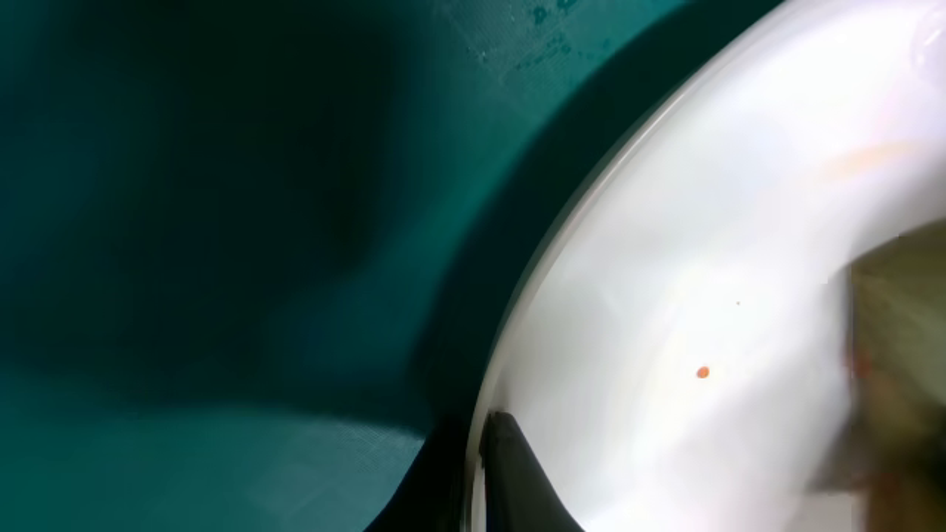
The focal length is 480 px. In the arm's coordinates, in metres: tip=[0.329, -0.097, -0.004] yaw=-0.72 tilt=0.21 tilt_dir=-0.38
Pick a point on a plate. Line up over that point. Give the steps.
Plate: at (710, 266)
Where the gripper would land: (468, 426)
Offset right in the image ≈ 0.047 m
Offset up in the image ≈ 0.033 m
Image right, in the arm's axes = (cos(yaw), sin(yaw)) = (cos(-0.72), sin(-0.72)) = (0.752, -0.659)
Image up, in the arm's axes = (-sin(yaw), cos(yaw)) = (0.659, 0.752)
Move = offset right · image right + offset up · image up = 0.047 · (0.752, -0.659) + 0.033 · (0.659, 0.752) = (0.057, -0.006) m
Goal = tip + move = (0.329, -0.097) + (0.057, -0.006) = (0.386, -0.103) m
Length of the move = √(0.057² + (-0.006)²) = 0.057 m
Lined up already (within 0.02 m)? 0.057 ≥ 0.02, so no
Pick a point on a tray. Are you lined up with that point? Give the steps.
Tray: at (636, 311)
Where the gripper would land: (468, 426)
Offset right in the image ≈ 0.032 m
Offset up in the image ≈ 0.026 m
Image right, in the arm's axes = (cos(yaw), sin(yaw)) = (cos(-0.72), sin(-0.72)) = (0.752, -0.659)
Image up, in the arm's axes = (-sin(yaw), cos(yaw)) = (0.659, 0.752)
Move = offset right · image right + offset up · image up = 0.032 · (0.752, -0.659) + 0.026 · (0.659, 0.752) = (0.041, -0.002) m
Goal = tip + move = (0.329, -0.097) + (0.041, -0.002) = (0.370, -0.099) m
Length of the move = √(0.041² + (-0.002)²) = 0.041 m
Lined up (within 0.02 m)? 0.041 ≥ 0.02, so no
